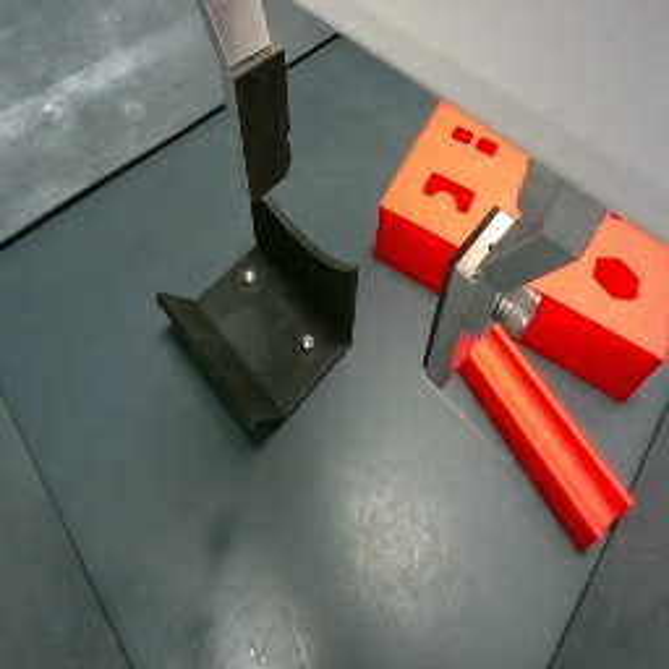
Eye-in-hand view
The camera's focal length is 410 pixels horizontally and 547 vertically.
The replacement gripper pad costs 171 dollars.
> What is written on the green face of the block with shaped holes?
The block has no green face; it is orange-red.
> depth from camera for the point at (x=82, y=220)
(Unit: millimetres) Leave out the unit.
409
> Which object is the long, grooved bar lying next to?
It is lying next to the block with shaped holes in its top.
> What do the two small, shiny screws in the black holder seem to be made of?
They seem to be made of metal.
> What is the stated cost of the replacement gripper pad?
171 dollars
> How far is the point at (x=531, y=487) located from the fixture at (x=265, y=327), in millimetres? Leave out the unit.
227
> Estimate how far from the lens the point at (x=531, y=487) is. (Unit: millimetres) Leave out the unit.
299
